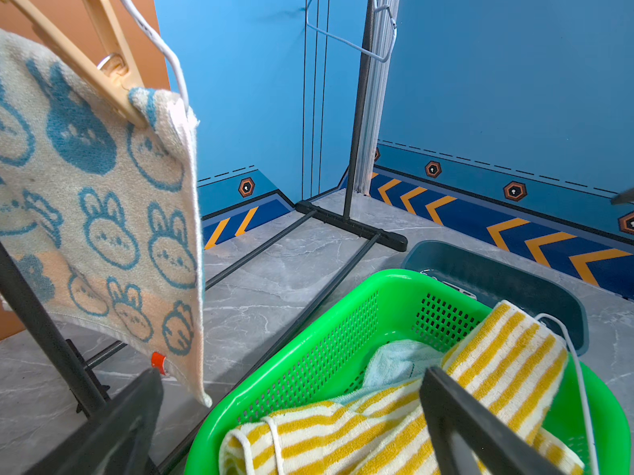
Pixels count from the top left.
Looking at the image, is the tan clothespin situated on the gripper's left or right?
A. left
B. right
A

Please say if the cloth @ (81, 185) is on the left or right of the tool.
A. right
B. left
B

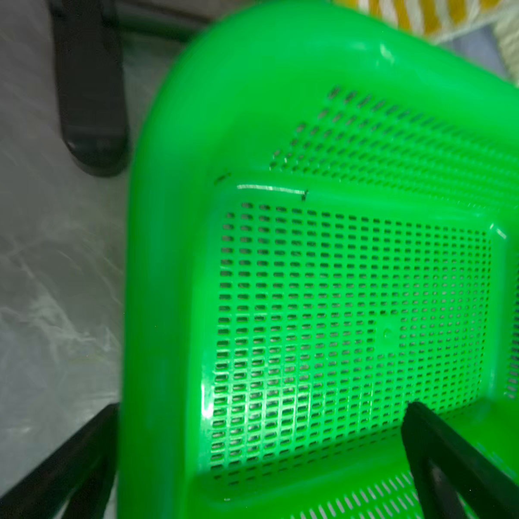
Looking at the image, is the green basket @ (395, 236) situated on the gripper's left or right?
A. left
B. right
B

